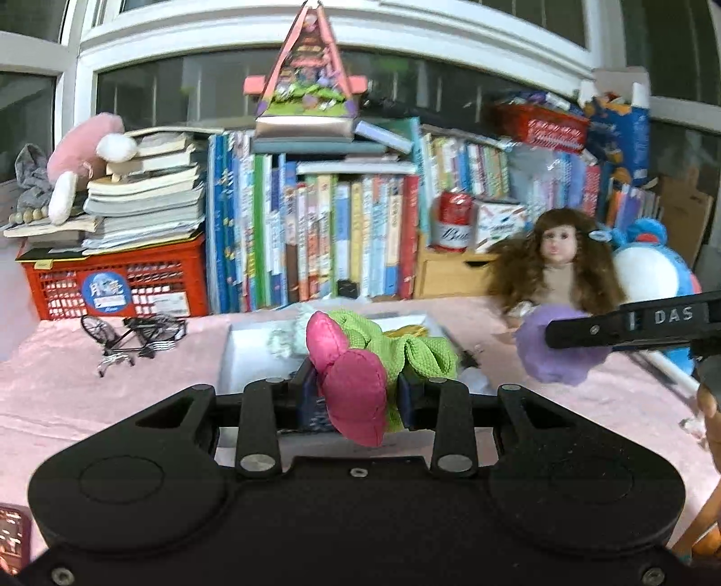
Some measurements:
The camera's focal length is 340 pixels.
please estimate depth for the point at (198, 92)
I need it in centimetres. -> Around 63.6 centimetres.
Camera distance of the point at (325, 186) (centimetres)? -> Around 53.7 centimetres.
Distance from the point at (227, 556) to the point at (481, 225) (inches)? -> Around 25.0 inches.
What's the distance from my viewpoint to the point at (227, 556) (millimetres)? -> Around 35 millimetres.
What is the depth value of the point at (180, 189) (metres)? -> Around 0.423 metres.
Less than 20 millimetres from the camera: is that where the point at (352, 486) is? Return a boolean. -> False
